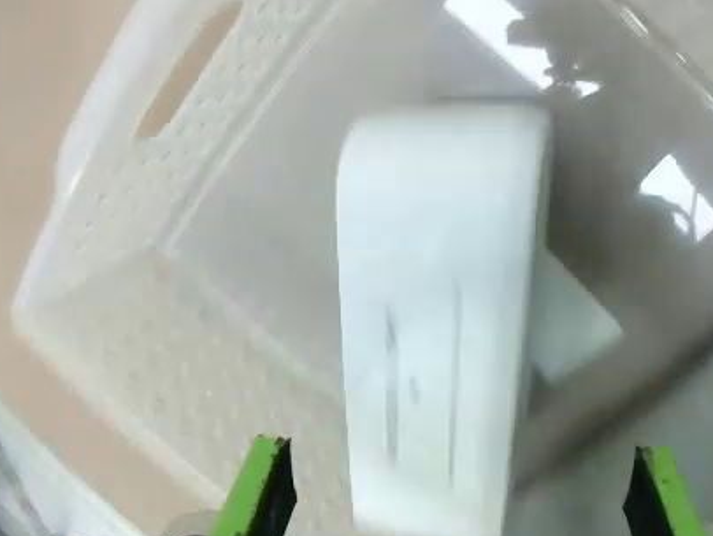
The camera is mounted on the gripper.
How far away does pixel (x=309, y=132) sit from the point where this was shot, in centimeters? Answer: Somewhere near 23 centimeters.
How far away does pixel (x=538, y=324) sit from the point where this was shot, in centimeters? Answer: Somewhere near 22 centimeters.
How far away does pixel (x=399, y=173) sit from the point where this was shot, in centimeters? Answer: Somewhere near 15 centimeters.
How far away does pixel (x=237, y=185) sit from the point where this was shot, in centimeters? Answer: Somewhere near 25 centimeters.
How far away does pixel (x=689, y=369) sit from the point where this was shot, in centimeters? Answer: Somewhere near 20 centimeters.
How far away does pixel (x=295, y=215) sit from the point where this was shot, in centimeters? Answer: Somewhere near 25 centimeters.
